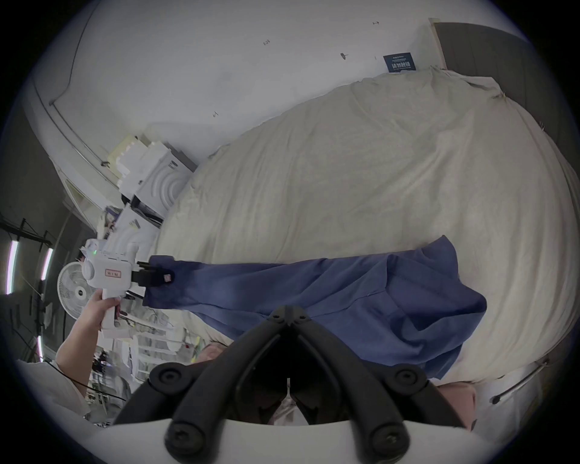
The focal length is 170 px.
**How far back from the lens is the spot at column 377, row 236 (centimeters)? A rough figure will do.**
23 centimeters

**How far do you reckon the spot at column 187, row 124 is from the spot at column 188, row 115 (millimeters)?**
95 millimeters

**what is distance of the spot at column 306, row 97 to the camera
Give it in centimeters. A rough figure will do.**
85 centimeters

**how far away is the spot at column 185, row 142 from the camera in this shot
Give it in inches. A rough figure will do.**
50 inches

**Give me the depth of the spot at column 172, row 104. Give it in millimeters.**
929 millimeters

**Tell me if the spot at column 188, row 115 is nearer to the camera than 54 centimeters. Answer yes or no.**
No

